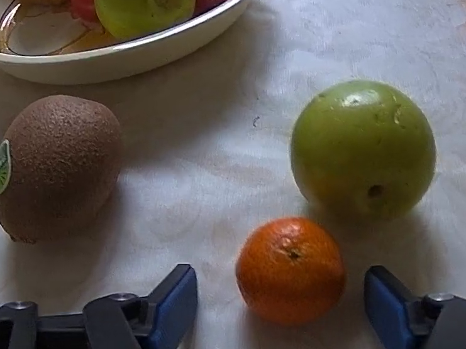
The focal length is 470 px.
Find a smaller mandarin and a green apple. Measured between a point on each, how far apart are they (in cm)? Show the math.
Smaller mandarin: pixel (290, 267), depth ≈ 13.8 cm
Green apple: pixel (363, 142), depth ≈ 15.0 cm
Difference across the image ≈ 4.5 cm
Depth difference = 15.0 - 13.8 = 1.2 cm
Distance = √(difference across the image² + depth difference²) = √(4.5² + 1.2²) = 4.7 cm
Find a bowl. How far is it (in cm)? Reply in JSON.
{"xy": [59, 37], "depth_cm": 24.5}
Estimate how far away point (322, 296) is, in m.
0.140
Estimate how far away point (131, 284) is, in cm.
16.0
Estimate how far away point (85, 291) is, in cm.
15.6
